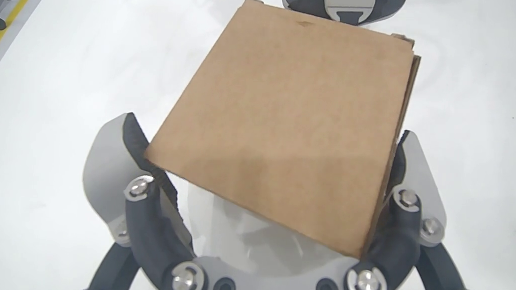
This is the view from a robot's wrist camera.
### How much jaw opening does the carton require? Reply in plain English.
That'd be about 8.5 cm.

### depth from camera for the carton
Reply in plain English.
About 9.2 cm from the camera.

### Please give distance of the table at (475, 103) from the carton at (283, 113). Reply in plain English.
About 16.2 cm, straight-line.

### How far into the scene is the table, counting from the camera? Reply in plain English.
Around 17.0 cm.

